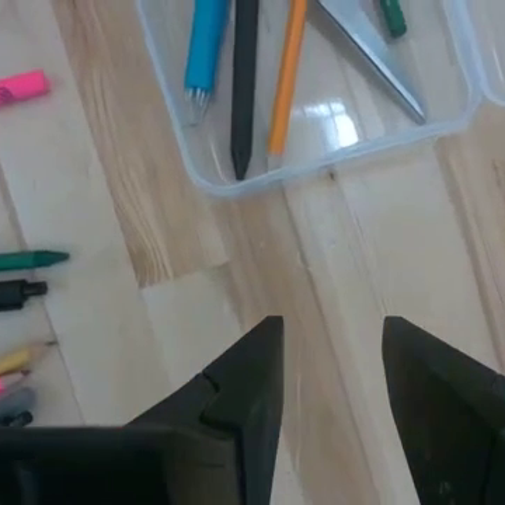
If a person described the orange pencil seen at (298, 37) as being to the left of the yellow pencil seen at (17, 359) here, did they make an error?
1. no
2. yes
2
Once the picture is given a quarter turn to the right, is the orange pencil seen at (298, 37) positioned higher or lower than the yellow pencil seen at (17, 359)?
1. lower
2. higher
1
